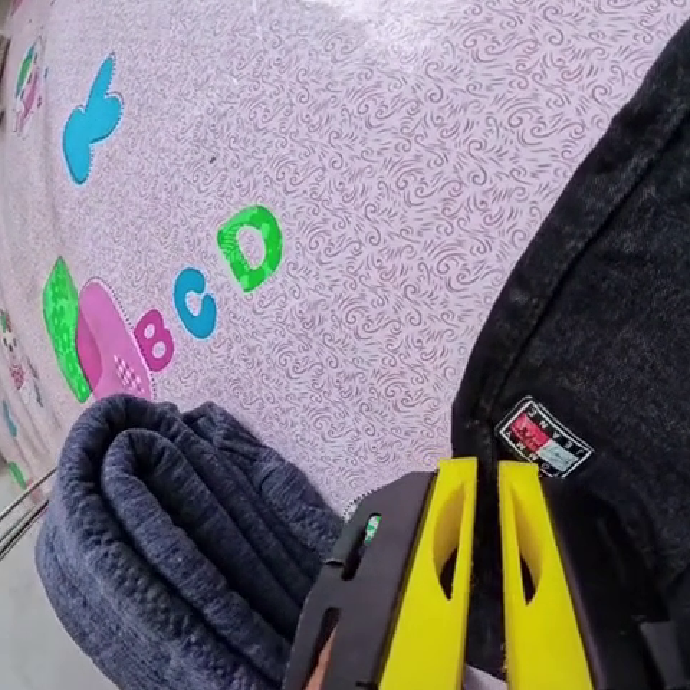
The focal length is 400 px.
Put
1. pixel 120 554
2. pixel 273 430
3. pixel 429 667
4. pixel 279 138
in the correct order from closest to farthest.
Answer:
pixel 429 667 < pixel 120 554 < pixel 279 138 < pixel 273 430

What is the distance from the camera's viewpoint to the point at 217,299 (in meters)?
0.232

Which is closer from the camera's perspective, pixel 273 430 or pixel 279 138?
pixel 279 138

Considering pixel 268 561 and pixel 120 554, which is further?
pixel 268 561

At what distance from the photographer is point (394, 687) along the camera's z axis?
5.1 cm

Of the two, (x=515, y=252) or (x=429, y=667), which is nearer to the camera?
(x=429, y=667)

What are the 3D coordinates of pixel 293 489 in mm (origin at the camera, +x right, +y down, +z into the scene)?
(-30, 76, 215)

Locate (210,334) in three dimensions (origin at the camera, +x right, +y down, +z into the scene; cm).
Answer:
(-8.0, -0.9, 24.3)

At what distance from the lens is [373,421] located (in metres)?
0.195

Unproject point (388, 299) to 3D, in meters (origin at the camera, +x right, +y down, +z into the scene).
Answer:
(0.018, -0.019, 0.175)

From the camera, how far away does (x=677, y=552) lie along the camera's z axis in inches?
4.55

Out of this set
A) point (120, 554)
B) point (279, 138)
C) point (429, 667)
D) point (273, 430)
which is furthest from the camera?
point (273, 430)

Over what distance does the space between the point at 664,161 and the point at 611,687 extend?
152 mm

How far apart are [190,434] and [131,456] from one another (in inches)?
1.58

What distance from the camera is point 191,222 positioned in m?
0.230

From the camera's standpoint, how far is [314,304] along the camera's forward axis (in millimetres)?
197

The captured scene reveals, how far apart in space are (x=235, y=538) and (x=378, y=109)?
0.644 feet

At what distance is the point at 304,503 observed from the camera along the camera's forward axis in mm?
212

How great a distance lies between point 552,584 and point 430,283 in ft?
0.408

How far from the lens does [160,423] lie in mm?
195

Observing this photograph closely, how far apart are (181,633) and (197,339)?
165mm

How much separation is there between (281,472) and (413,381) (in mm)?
94

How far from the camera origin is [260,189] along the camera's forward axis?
0.199 metres
